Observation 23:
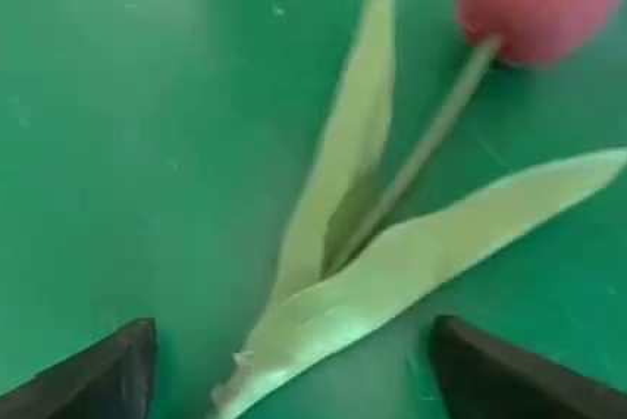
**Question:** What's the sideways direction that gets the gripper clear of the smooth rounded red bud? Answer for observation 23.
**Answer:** left

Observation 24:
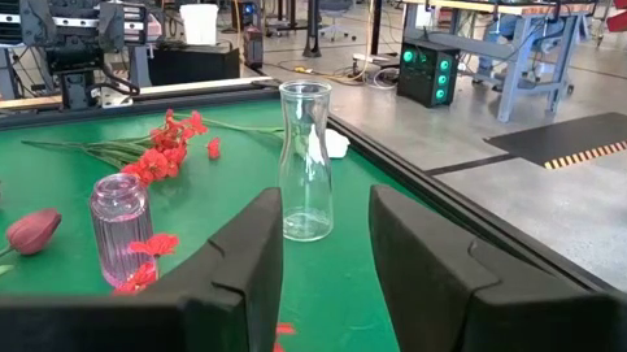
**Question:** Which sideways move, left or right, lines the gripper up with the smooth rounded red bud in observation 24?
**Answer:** left

